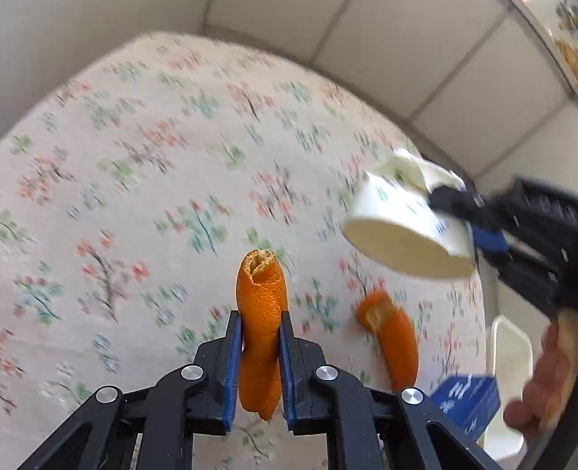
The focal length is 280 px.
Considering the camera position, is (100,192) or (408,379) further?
(408,379)

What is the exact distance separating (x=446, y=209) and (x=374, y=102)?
881 millimetres

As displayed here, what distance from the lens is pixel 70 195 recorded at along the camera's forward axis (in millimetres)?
154

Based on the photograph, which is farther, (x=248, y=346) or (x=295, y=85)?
(x=295, y=85)

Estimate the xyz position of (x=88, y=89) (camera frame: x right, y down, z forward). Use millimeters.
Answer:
(-194, -152, 196)

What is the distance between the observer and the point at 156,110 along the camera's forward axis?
8.56 inches

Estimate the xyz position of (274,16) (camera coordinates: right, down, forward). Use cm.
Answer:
(-2.3, -69.8, 68.3)

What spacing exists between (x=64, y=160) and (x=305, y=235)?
209 mm

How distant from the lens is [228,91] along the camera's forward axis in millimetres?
262

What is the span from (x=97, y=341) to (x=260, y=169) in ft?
0.60

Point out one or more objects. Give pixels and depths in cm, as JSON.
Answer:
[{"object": "floral tablecloth", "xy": [81, 228], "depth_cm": 14.9}]

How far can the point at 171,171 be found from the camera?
0.20 meters

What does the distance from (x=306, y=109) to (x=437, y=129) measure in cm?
84.2

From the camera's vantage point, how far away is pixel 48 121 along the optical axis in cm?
16.4

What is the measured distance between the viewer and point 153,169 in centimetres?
19.2

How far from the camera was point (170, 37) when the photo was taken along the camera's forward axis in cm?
29.4

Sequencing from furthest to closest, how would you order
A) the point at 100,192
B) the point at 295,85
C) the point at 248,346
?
the point at 295,85, the point at 100,192, the point at 248,346

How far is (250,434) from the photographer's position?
13.9cm
